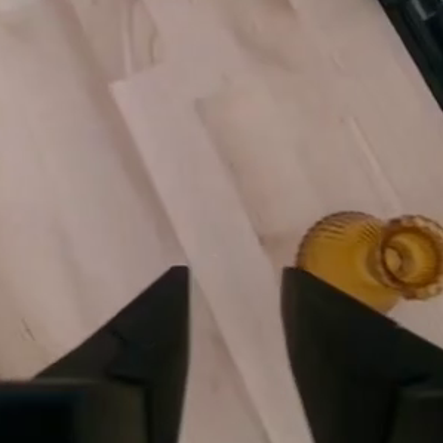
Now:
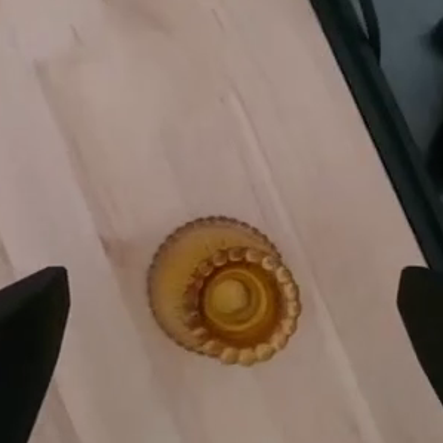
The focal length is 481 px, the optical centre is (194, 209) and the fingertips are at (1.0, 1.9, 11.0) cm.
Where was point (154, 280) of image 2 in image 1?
[305, 262]
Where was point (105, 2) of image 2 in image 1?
[245, 52]
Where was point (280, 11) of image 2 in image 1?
[380, 51]
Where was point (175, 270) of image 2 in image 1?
[333, 250]
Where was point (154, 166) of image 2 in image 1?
[294, 175]
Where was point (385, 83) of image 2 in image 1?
out of view
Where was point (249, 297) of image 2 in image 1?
[404, 261]
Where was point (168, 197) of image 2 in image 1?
[307, 200]
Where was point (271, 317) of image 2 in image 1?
[433, 272]
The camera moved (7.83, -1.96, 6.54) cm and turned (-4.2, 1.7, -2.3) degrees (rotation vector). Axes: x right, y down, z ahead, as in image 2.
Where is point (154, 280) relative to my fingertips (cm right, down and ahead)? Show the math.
In image 1: (305, 262)
Lens distortion: small
Corrected for the turn = (305, 262) rotated by (4.2, -1.7, 2.3) degrees = (288, 230)
Shift in x = 288 − 154 = 134 px
Pixels from centre = 288 − 194 = 94 px
Depth = (focal length × move right − pixels from centre × move ahead) / shift = (481 × 7.83 − 94 × 6.54) / 134 = (3766.23 − 614.76) / 134 = 3151.47 / 134 = 23.5 cm
Right of the camera = (x − centre x) × depth / focal length = (154 − 194) × 23.5 / 481 = -2.0 cm
Down from the camera = (y − centre y) × depth / focal length = (280 − 209) × 23.5 / 481 = 3.5 cm
From the fingertips = (right, down, depth) − fingertips = (-2.0, 3.5, 23.5) − (1.0, 1.9, 11.0) = (-3.0, 1.6, 12.5) cm
Is that point where the fingertips would close? no
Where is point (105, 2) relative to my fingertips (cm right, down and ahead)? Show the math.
In image 1: (245, 52)
Lens distortion: small
Corrected for the turn = (245, 52) rotated by (4.2, -1.7, 2.3) degrees = (239, 14)
Shift in x = 239 − 105 = 134 px
Pixels from centre = 239 − 194 = 45 px
Depth = (focal length × move right − pixels from centre × move ahead) / shift = (481 × 7.83 − 45 × 6.54) / 134 = (3766.23 − 294.3) / 134 = 3471.93 / 134 = 25.9 cm
Right of the camera = (x − centre x) × depth / focal length = (105 − 194) × 25.9 / 481 = -4.8 cm
Down from the camera = (y − centre y) × depth / focal length = (2 − 209) × 25.9 / 481 = -11.1 cm
From the fingertips = (right, down, depth) − fingertips = (-4.8, -11.1, 25.9) − (1.0, 1.9, 11.0) = (-5.8, -13.0, 14.9) cm
Is that point where the fingertips would close? no
